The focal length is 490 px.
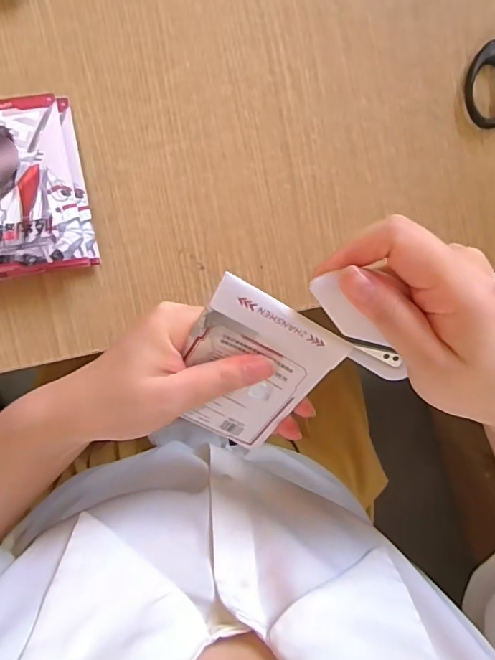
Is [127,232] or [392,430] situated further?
[392,430]

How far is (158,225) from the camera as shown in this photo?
32.3 cm

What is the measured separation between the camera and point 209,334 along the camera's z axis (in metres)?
0.25

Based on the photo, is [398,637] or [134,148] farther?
[134,148]

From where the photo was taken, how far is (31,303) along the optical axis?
325 millimetres

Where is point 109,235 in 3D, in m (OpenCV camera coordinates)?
(-0.090, -0.062, 0.324)

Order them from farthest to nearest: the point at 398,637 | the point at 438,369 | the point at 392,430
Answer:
the point at 392,430
the point at 398,637
the point at 438,369

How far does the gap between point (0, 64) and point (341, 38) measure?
0.707 ft

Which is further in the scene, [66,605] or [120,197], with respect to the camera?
[120,197]

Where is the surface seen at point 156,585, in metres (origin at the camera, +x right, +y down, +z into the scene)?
(-0.048, 0.135, 0.255)

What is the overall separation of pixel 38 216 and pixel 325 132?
0.19 meters

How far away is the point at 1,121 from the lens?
0.30 metres

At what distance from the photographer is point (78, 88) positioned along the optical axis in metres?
0.31

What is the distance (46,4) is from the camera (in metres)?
0.31

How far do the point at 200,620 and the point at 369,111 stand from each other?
31.6 centimetres

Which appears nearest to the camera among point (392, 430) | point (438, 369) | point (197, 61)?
point (438, 369)

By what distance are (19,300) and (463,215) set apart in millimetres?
301

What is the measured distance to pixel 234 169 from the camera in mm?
321

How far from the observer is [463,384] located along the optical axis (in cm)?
21.4

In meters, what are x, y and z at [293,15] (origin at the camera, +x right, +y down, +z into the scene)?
(0.029, -0.199, 0.313)

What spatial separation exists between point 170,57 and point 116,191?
0.295ft

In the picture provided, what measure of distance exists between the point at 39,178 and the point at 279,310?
173 millimetres

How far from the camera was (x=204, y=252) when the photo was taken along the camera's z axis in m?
0.33
